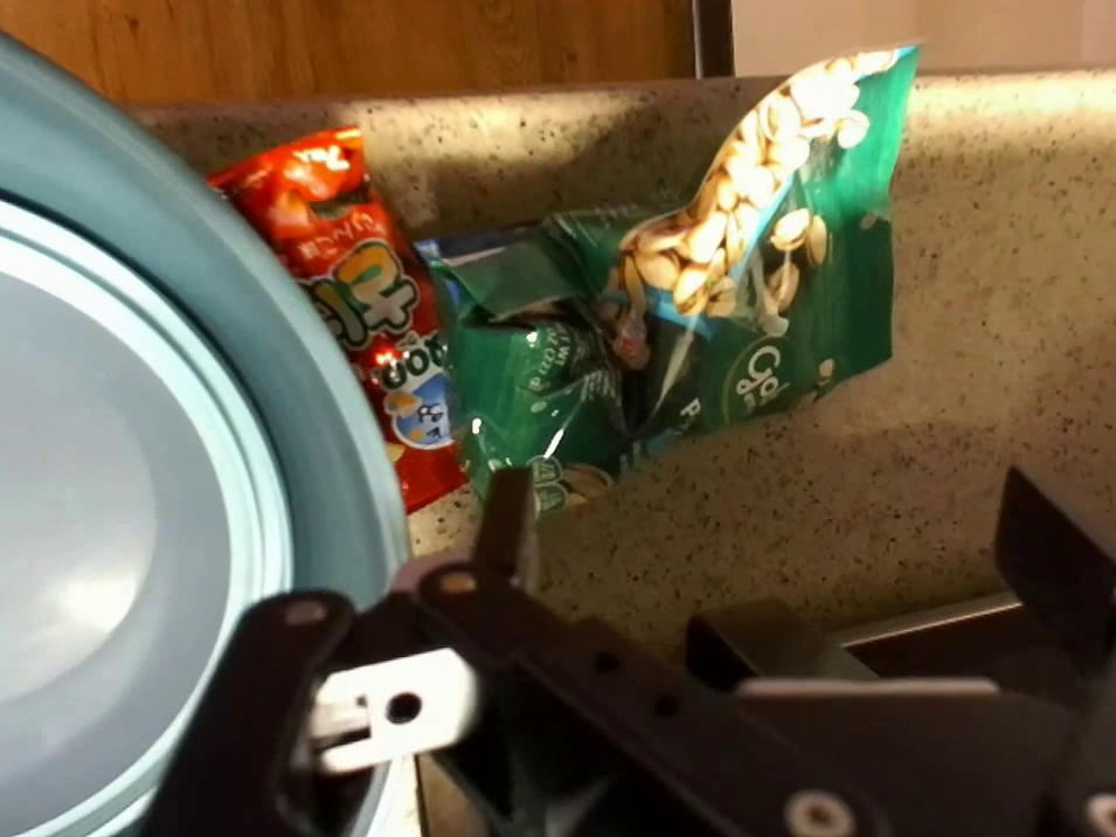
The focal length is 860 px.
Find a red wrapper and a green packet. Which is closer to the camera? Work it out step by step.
Red wrapper: pixel (304, 195), depth: about 27.6 cm
Green packet: pixel (646, 326), depth: about 31.6 cm
Compare the depths: 27.6 < 31.6
Closer to the camera: red wrapper
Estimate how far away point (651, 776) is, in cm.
7.7
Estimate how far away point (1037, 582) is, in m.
0.148
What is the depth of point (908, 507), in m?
0.407
